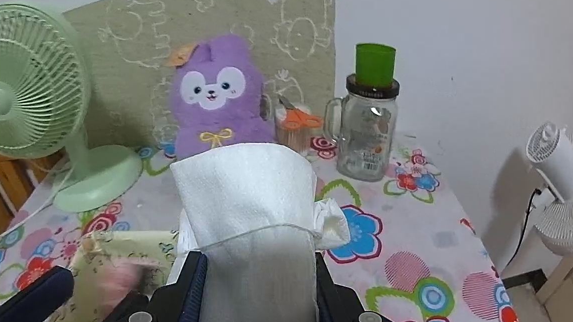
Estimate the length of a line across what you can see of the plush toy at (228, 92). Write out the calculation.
True size ≈ 13.5 cm
Endpoints: (170, 103), (262, 86)
Size in pixels = √((262 − 170)² + (103 − 86)²) = 94 px
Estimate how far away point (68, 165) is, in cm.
49.4
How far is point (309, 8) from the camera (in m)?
0.411
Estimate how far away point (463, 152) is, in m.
0.545
